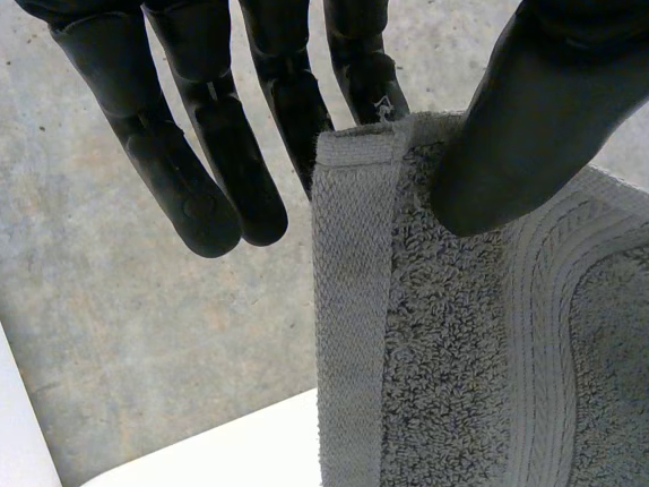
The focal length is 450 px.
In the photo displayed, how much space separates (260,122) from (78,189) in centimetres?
26.8

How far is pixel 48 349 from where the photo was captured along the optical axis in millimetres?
605

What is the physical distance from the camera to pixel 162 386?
2.062 ft

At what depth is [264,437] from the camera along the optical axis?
56.9 centimetres

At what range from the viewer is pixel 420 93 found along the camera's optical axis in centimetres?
70.7

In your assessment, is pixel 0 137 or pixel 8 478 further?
pixel 0 137

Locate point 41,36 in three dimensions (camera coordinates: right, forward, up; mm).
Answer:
(-383, 611, 280)

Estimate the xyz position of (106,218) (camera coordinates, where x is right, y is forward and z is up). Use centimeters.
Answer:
(-30.1, 62.1, 3.5)

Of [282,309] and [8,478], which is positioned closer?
[8,478]

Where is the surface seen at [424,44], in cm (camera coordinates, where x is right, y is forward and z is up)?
(16.1, 71.0, 31.9)

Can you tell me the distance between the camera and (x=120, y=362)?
2.035 ft

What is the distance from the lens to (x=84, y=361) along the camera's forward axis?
61.3 cm

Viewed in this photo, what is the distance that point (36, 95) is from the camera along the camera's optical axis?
0.608 meters

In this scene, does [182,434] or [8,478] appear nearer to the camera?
[8,478]

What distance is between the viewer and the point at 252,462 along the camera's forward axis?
20.54 inches

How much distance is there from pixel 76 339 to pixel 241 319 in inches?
8.77

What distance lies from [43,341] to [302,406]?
362mm

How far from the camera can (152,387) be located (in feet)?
2.054

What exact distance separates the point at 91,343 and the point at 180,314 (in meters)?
0.124

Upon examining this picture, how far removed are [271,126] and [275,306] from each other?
267 millimetres

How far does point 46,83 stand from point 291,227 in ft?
1.259
